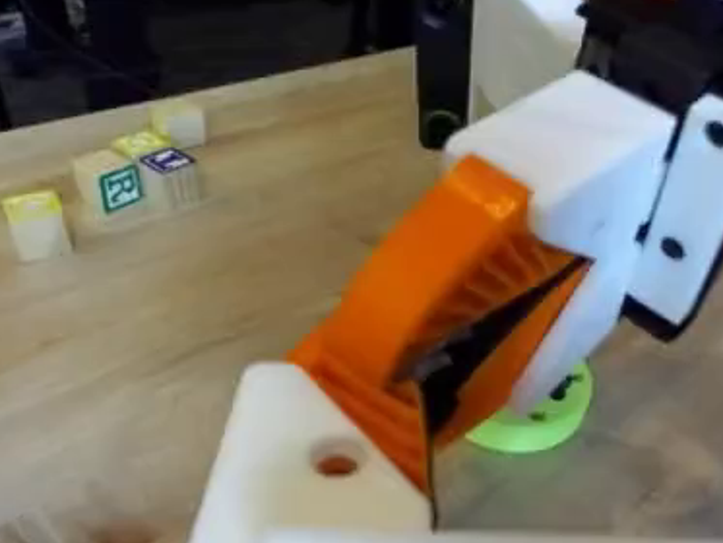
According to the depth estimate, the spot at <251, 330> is 42cm from the camera.
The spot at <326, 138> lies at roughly 62cm from the camera.
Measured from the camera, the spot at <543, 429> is 35cm away.
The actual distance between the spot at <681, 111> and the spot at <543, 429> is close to 21cm.
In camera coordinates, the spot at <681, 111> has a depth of 17cm.
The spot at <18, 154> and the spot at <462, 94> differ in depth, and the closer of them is the spot at <462, 94>.
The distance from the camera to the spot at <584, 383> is 36cm.
